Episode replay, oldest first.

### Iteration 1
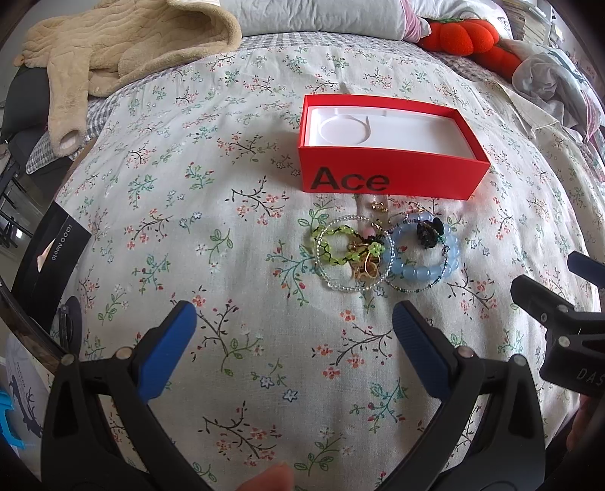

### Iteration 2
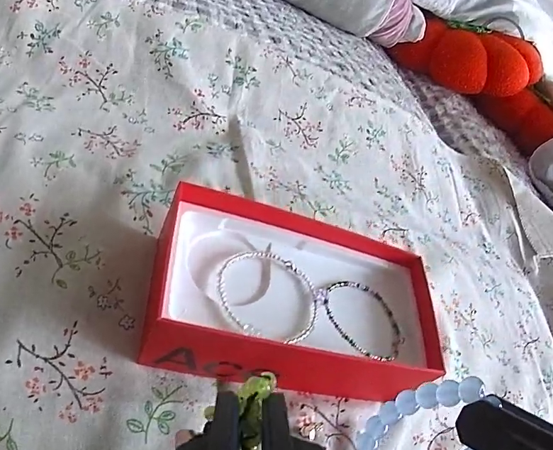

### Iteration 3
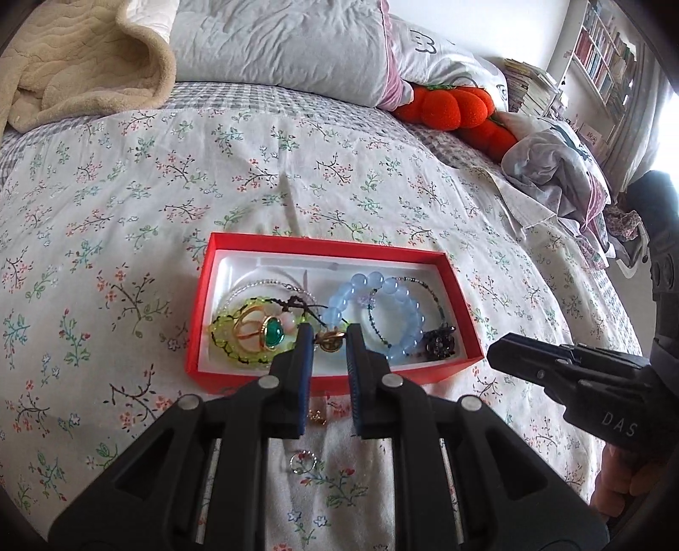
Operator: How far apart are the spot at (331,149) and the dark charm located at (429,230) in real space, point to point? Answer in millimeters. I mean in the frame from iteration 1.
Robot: Just about 103 mm.
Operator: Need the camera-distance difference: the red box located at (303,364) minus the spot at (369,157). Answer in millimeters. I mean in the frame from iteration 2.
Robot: Around -272 mm, I think.

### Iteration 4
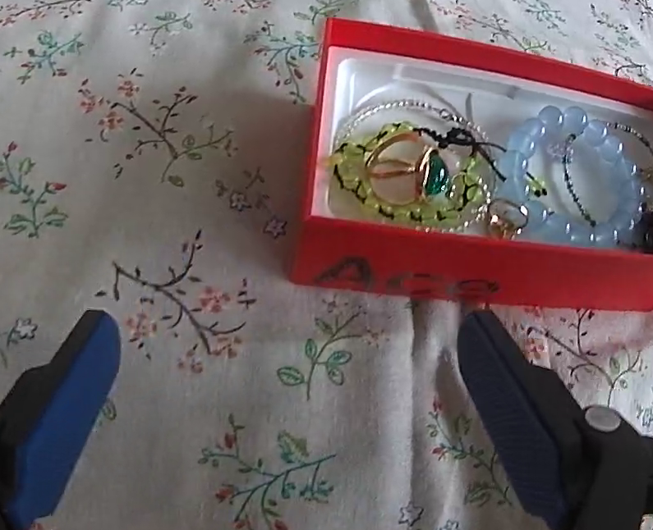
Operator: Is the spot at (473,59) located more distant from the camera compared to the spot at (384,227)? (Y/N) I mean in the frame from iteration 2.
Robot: Y.
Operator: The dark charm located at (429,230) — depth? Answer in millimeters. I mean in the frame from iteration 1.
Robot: It's about 167 mm away.
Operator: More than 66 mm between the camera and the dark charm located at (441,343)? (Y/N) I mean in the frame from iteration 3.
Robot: Y.
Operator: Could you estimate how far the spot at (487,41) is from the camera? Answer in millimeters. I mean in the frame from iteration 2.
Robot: It's about 776 mm away.
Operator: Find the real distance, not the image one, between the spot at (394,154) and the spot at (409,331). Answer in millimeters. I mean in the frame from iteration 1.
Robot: Close to 134 mm.
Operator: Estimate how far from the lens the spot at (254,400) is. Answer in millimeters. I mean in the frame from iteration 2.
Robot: Roughly 111 mm.
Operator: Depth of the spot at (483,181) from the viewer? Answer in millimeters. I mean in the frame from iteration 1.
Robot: 203 mm or so.
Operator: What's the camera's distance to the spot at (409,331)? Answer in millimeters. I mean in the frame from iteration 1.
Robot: Depth: 88 mm.
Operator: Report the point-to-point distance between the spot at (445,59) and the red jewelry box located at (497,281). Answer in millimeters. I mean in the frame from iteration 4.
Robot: They're about 94 mm apart.
